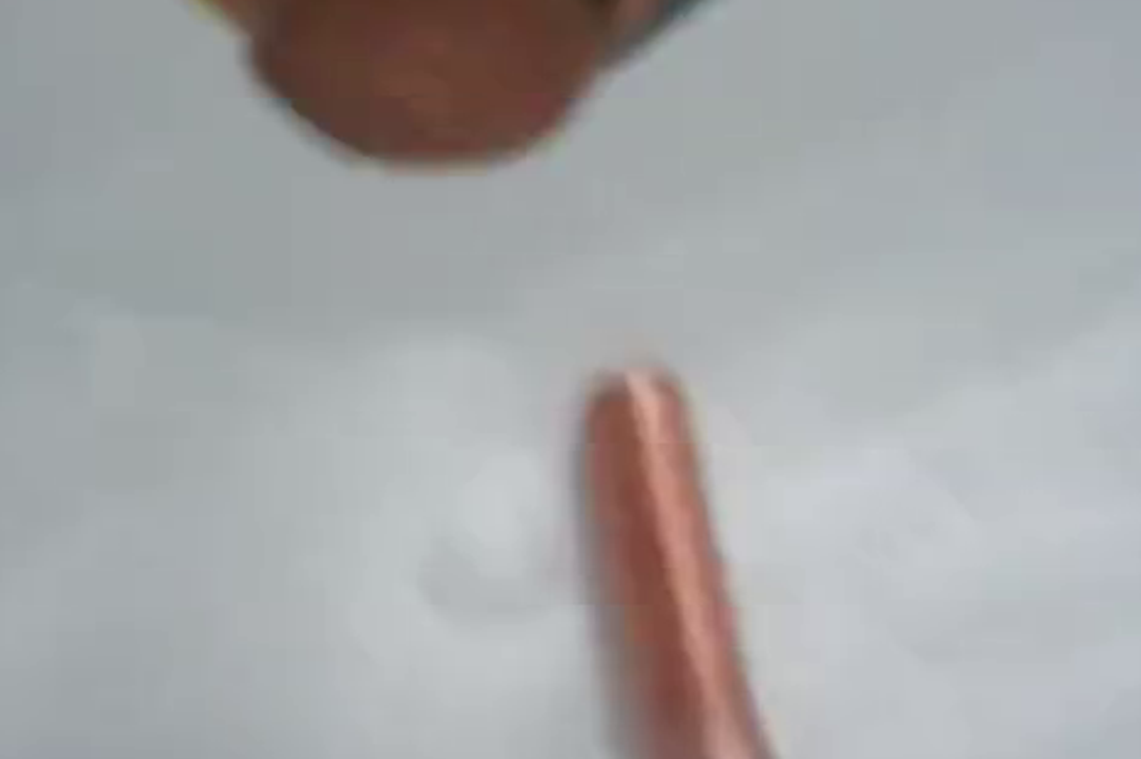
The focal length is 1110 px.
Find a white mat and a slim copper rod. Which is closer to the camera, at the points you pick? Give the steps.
White mat: at (1, 603), depth ≈ 21.9 cm
Slim copper rod: at (684, 654), depth ≈ 19.7 cm
Compare the depths: 19.7 < 21.9
Closer: slim copper rod
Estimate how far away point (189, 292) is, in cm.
20.2
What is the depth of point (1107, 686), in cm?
19.2
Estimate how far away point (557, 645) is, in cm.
20.5
